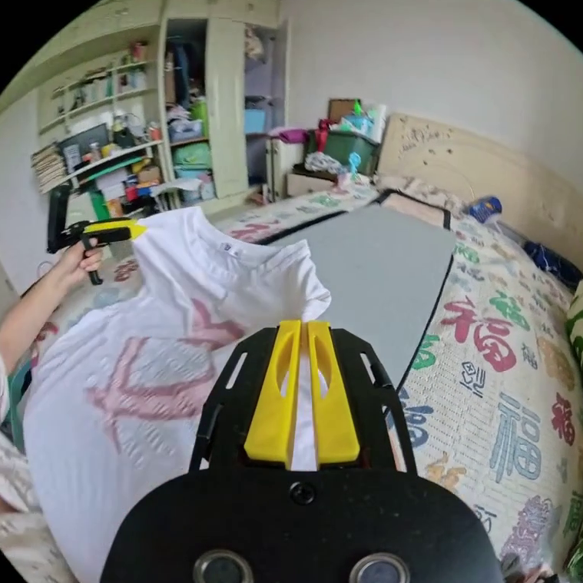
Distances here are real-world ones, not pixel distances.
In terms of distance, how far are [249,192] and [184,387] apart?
329.2cm

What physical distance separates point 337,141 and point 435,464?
248.7cm

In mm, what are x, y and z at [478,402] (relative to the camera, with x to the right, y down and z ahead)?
(402, 220, 312)

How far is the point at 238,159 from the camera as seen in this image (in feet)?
9.021

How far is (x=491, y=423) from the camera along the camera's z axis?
0.269 m

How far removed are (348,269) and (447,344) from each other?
14.27 inches

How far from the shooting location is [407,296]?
22.45 inches

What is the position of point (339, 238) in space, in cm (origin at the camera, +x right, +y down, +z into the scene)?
(18.5, -21.4, 84.7)

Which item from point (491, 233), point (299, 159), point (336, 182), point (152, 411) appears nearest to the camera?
point (152, 411)

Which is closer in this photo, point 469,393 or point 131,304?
point 469,393

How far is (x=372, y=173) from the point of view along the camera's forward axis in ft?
7.056

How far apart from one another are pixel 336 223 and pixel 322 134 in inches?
64.30

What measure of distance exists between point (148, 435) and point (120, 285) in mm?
588

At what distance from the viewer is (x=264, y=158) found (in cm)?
315.0

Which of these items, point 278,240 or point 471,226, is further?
point 471,226

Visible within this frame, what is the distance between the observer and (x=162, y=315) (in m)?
0.485

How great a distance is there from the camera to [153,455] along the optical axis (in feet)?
0.810

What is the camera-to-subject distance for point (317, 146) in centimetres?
209.5

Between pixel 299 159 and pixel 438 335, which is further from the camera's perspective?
pixel 299 159

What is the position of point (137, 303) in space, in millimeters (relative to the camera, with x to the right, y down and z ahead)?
(-424, 18, 520)

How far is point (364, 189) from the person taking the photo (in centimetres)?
168.3

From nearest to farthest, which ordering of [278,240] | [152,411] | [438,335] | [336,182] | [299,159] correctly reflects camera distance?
[152,411]
[438,335]
[278,240]
[336,182]
[299,159]

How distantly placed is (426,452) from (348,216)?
3.459 feet
